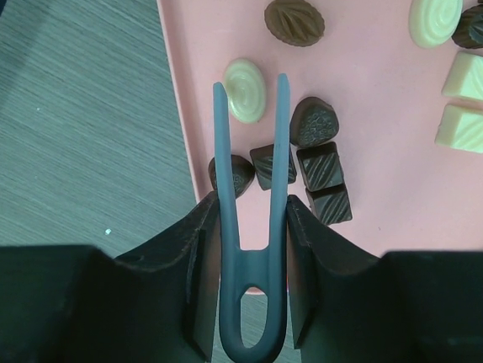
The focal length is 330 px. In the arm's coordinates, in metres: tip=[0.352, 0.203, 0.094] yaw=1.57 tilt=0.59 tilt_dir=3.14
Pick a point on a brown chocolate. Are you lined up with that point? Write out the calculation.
Brown chocolate: at (294, 21)
Going straight down, the gripper lands at: (254, 200)
Gap right in the picture ≈ 0.021 m
Gap up in the picture ≈ 0.081 m
Picture right, in the arm's axes = (cos(yaw), sin(yaw)) = (cos(1.57), sin(1.57)) = (0.001, 1.000)
Picture up, in the arm's axes = (-sin(yaw), cos(yaw)) = (-1.000, 0.001)
Move = gap right × picture right + gap up × picture up = 0.021 × (0.001, 1.000) + 0.081 × (-1.000, 0.001) = (-0.081, 0.021) m
Goal = tip + move = (0.352, 0.203) + (-0.081, 0.021) = (0.271, 0.224) m
Length of the move = √((-0.081)² + 0.021²) = 0.084 m
Lined up (within 0.02 m)? 0.084 ≥ 0.02, so no
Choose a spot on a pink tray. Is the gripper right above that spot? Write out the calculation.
Pink tray: at (421, 194)
Going straight down, the gripper lands at: (254, 200)
Gap right in the picture ≈ 0.116 m
Gap up in the picture ≈ -0.027 m
Picture right, in the arm's axes = (cos(yaw), sin(yaw)) = (cos(1.57), sin(1.57)) = (0.001, 1.000)
Picture up, in the arm's axes = (-sin(yaw), cos(yaw)) = (-1.000, 0.001)
Move = gap right × picture right + gap up × picture up = 0.116 × (0.001, 1.000) + (-0.027) × (-1.000, 0.001) = (0.027, 0.116) m
Goal = tip + move = (0.352, 0.203) + (0.027, 0.116) = (0.379, 0.319) m
Length of the move = √(0.027² + 0.116²) = 0.119 m
Lined up (within 0.02 m)? 0.119 ≥ 0.02, so no
